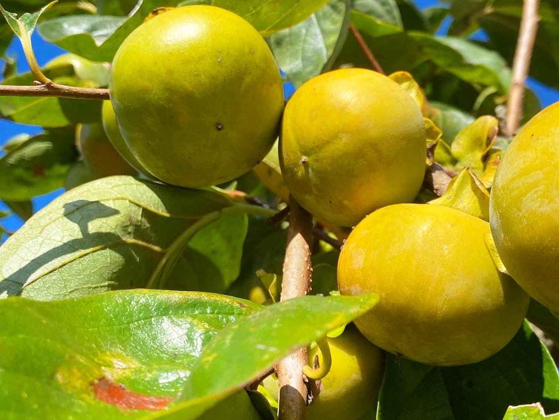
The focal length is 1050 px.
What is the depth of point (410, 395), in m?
0.357
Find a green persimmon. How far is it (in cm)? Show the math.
Location: (430, 284)
Edge pixels: (354, 229), (508, 341)
Apparent span = √((508 - 354)² + (341 - 229)²) = 190 px
True span ≈ 5.9 cm
Distance = focal length · true span / apparent span = 1050 · 5.9 / 190 = 32.6 cm
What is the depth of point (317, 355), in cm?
33.1
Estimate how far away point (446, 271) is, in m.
0.316
